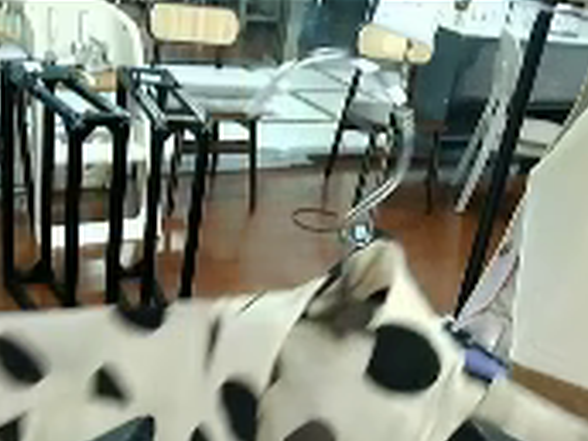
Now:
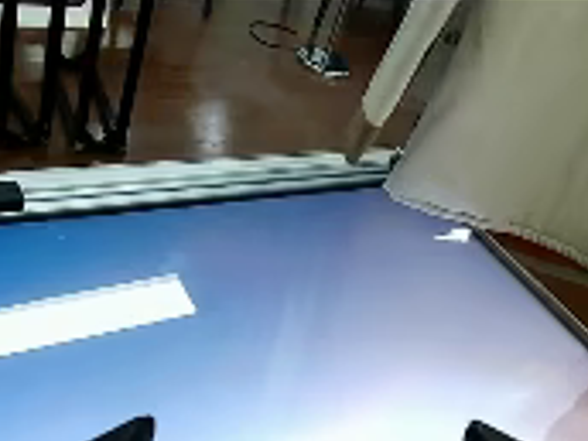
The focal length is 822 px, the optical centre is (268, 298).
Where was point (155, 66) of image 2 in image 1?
[208, 263]
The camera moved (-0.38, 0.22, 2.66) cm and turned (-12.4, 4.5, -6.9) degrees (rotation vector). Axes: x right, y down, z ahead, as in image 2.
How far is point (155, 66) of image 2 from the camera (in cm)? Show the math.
Same point in image 1: (208, 263)
Lens distortion: small
Corrected for the turn = (208, 263) rotated by (12.4, -4.5, 6.9) degrees = (155, 68)
Parallax in y = 68 - 66 = 2 px, too small to triangulate
Depth ≈ 290.0 cm
